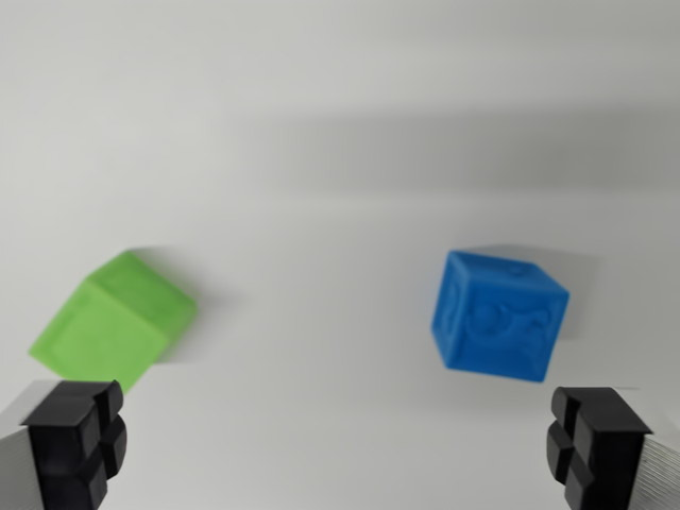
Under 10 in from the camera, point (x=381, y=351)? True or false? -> false
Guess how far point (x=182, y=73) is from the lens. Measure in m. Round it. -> 0.30 m.
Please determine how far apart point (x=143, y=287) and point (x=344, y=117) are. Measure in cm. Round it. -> Straight line: 15 cm.
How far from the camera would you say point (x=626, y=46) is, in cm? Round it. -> That's 30 cm.
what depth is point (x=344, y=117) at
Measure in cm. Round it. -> Looks like 31 cm.
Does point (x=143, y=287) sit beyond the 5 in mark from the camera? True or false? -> true
